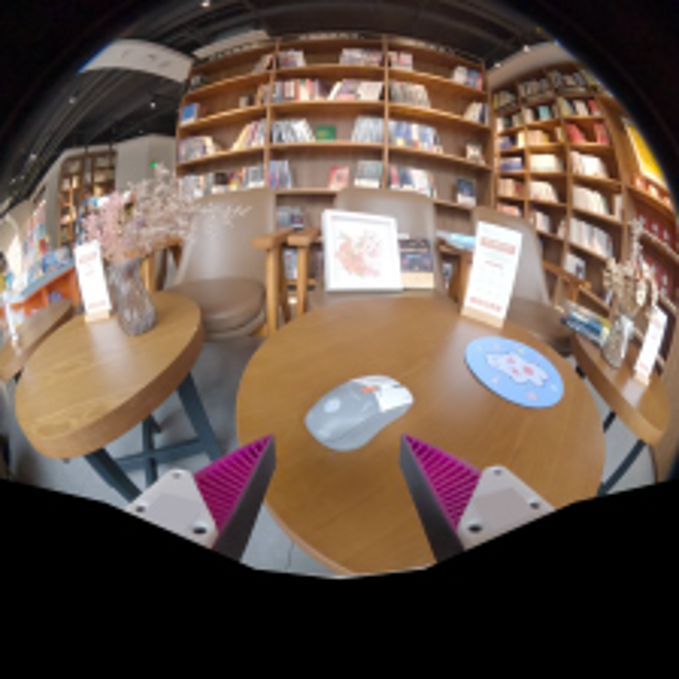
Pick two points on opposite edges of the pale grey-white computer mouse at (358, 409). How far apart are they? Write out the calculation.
True size: about 6.2 cm
Endpoints: (340, 386), (376, 432)
Size in the image = sqrt((376 - 340)^2 + (432 - 386)^2) = 58 px
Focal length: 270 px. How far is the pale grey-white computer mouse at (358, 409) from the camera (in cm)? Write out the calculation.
Depth = focal length * true size / size in the image = 270 * 6.2 / 58 = 28.9 cm
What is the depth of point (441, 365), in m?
0.39
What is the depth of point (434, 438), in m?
0.27
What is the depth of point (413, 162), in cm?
174.5
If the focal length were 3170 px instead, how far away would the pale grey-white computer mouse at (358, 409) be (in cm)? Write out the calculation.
Depth = focal length * true size / size in the image = 3170 * 6.2 / 58 = 338.9 cm
